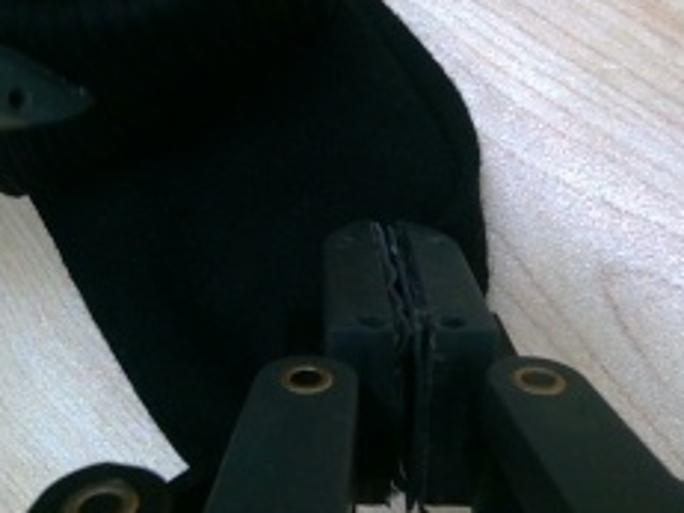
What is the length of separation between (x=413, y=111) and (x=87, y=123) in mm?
58

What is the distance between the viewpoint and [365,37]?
0.115 m

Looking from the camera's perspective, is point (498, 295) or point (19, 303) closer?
point (498, 295)

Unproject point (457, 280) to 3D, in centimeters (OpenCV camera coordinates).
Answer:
(1.5, 0.3, 8.6)

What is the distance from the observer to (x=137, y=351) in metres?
0.119

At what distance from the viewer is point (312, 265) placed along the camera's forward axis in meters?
0.112

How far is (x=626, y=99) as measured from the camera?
0.115 metres

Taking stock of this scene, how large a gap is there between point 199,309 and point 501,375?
0.063m

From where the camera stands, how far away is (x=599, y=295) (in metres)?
0.113

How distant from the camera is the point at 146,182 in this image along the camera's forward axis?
125 millimetres

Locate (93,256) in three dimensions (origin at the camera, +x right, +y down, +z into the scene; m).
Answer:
(-0.049, 0.000, 0.126)

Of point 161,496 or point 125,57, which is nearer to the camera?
point 161,496

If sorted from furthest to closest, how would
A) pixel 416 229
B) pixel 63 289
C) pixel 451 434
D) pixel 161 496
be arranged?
pixel 63 289
pixel 416 229
pixel 451 434
pixel 161 496

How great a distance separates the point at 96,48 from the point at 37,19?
14 mm

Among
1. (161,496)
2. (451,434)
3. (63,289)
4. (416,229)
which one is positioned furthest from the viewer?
(63,289)

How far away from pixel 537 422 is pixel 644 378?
56mm

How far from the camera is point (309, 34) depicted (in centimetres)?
11.3

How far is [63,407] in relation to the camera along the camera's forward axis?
140 millimetres

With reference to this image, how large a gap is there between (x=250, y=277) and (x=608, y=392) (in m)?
0.065

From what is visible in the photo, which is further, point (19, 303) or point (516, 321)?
point (19, 303)

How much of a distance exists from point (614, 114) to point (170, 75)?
80 millimetres

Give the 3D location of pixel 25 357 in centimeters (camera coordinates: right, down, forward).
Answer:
(-7.1, 2.3, 14.4)

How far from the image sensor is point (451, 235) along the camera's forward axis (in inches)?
4.31
